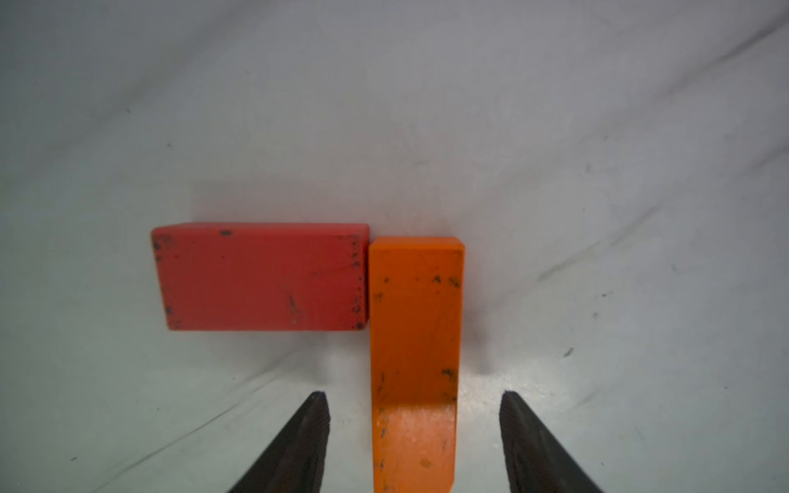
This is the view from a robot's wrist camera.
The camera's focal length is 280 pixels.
**Looking at the image, how far left or right of the fingertips is the red block seen at [260, 277]? I need it in cm.**
4 cm left

**Please check if the fingers are aligned to the orange block seen at [416, 325] within 1.6 cm. Yes or no?**
no

**The red block seen at [260, 277] relative to the end effector axis, up/down, as seen from the wrist camera? I need it in cm.**
4 cm up

